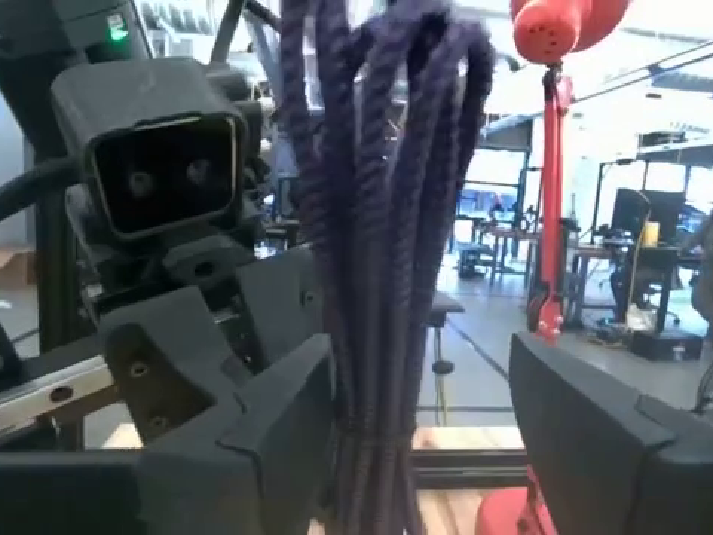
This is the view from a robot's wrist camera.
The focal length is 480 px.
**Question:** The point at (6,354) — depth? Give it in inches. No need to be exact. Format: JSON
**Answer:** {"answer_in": 6}

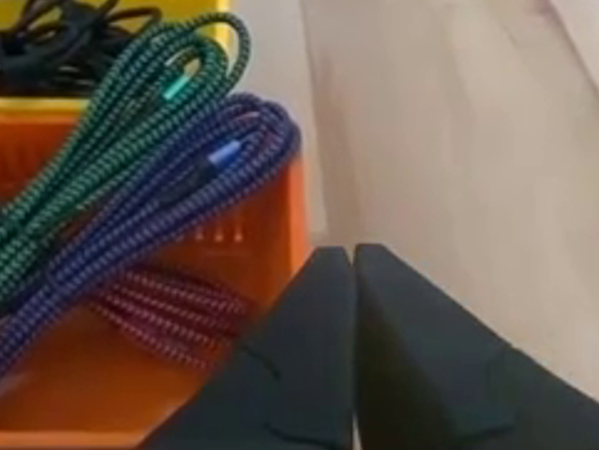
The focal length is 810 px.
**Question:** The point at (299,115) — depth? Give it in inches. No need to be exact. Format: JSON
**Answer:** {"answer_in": 15}

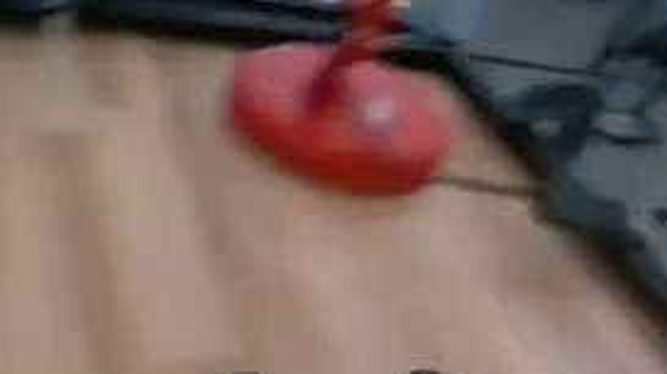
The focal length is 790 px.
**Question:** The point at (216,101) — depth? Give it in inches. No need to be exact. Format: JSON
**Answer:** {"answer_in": 21}

